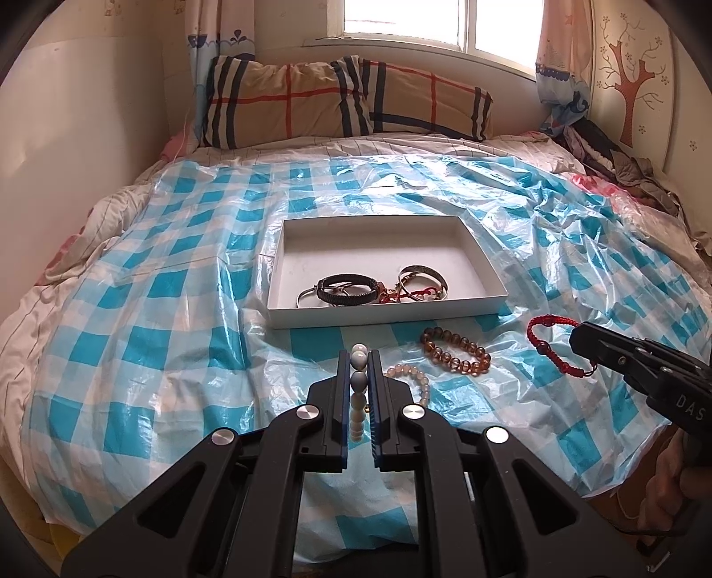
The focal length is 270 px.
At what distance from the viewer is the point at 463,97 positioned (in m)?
0.88

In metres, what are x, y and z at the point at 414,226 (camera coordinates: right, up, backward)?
(0.098, 0.103, -0.431)

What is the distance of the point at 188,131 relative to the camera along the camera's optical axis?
77.3 cm

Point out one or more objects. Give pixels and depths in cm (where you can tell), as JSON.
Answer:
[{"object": "white shallow box", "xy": [483, 260], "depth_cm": 36.4}, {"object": "black band", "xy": [349, 290]}, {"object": "red cord bracelet", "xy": [550, 343]}, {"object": "amber bead bracelet", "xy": [456, 350]}]

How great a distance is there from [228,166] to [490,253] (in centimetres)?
76.9

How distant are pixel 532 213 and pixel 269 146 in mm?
844

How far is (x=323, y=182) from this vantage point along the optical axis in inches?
25.50

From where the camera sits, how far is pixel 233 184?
0.63m

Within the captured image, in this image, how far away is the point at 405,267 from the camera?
1.191ft

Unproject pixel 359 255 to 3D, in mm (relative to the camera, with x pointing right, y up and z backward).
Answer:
(8, 49, -399)

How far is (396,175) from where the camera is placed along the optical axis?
0.65 meters

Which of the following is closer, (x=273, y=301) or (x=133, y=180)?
(x=273, y=301)

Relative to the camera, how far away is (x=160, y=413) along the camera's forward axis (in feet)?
0.65

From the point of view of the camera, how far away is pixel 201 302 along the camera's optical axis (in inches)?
12.42

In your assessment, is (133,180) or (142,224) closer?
(142,224)

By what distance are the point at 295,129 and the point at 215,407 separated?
3.048 feet

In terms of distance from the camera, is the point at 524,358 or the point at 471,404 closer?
the point at 471,404

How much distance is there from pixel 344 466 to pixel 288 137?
101.2 cm
